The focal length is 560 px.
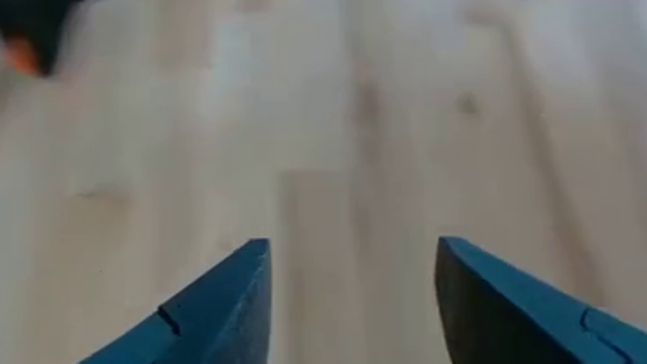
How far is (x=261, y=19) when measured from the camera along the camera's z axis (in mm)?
400

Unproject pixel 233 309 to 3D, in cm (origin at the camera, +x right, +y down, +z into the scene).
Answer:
(-1.2, 1.7, 7.5)

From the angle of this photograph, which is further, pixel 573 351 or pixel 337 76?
pixel 337 76

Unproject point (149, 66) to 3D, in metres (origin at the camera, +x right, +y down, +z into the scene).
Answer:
(-0.118, -0.078, 0.376)

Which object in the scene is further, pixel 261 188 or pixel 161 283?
pixel 261 188

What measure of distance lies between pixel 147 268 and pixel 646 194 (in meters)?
0.305

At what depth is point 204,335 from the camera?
0.068 m

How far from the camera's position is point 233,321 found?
7.2 cm

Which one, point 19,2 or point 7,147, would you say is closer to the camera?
point 19,2

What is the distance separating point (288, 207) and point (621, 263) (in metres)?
0.198

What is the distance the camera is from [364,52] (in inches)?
15.39

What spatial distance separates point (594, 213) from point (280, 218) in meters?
0.191

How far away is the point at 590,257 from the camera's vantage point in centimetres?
33.3

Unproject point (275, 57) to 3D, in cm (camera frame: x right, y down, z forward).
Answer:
(-3.3, -8.5, 38.5)

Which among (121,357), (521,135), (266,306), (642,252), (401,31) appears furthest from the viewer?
(401,31)

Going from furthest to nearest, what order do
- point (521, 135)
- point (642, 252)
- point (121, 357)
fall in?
point (521, 135), point (642, 252), point (121, 357)

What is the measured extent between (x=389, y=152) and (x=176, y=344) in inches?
11.78

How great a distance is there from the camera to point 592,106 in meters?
0.382

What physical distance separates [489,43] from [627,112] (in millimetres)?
103

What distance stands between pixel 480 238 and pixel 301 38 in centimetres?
18.2

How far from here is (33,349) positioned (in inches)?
11.48

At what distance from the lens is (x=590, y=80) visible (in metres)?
0.392

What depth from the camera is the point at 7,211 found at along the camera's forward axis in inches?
12.77
